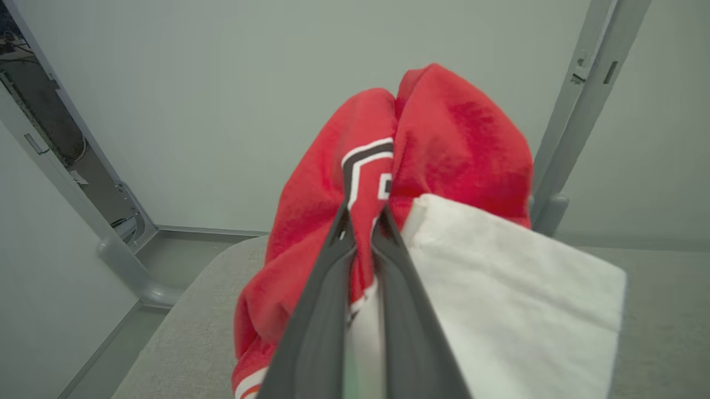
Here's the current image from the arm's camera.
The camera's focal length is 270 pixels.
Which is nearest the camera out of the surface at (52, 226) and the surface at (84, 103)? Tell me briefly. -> Pretty sure it's the surface at (52, 226).
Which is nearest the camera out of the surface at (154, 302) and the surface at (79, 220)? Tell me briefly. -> Pretty sure it's the surface at (79, 220).
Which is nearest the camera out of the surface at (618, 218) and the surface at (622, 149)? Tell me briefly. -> Pretty sure it's the surface at (622, 149).
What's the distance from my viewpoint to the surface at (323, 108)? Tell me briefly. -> Close to 500 millimeters.
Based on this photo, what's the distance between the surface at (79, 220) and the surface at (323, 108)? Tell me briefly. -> Just about 474 millimeters.
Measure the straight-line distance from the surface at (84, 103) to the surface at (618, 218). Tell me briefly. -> Just about 1170 millimeters.
